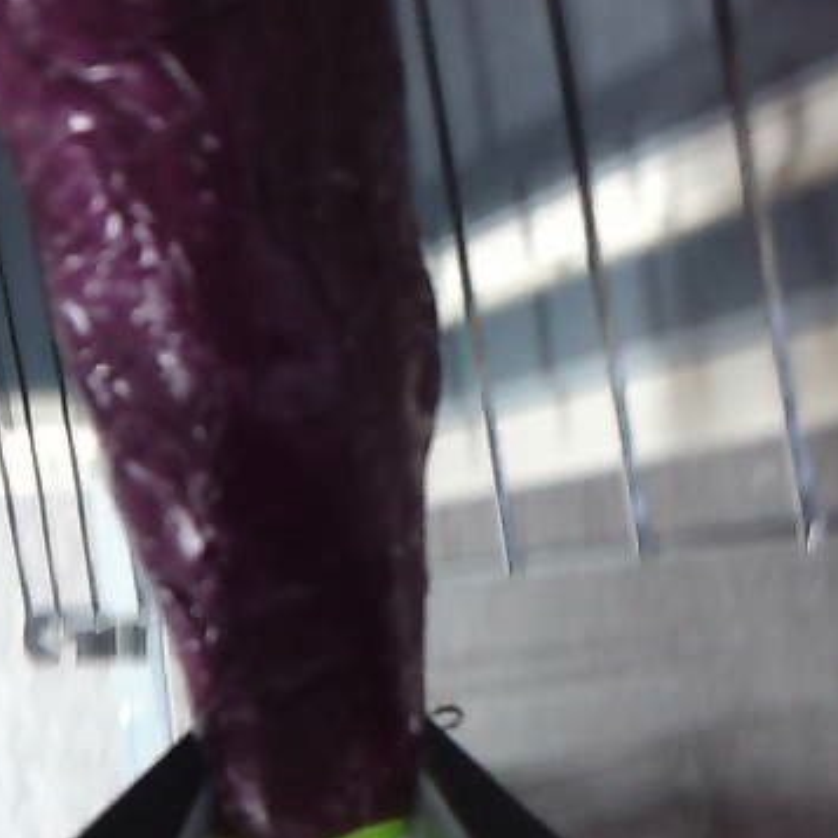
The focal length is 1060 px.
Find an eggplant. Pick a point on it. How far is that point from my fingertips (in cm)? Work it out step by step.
Where the fingertips would meet: at (320, 742), depth ≈ 13.4 cm
Eggplant: at (233, 451), depth ≈ 9.2 cm
Forward = object depth - fingertip depth = 9.2 - 13.4 = -4.2 cm
Right of the fingertips ≈ -0.8 cm
Down from the fingertips ≈ -3.4 cm
Straight-line distance = √(forward² + right² + down²) = √((-4.2)² + (-0.8)² + (-3.4)²) = 5.5 cm
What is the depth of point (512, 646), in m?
0.264
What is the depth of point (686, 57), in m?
0.167
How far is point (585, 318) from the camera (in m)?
0.196
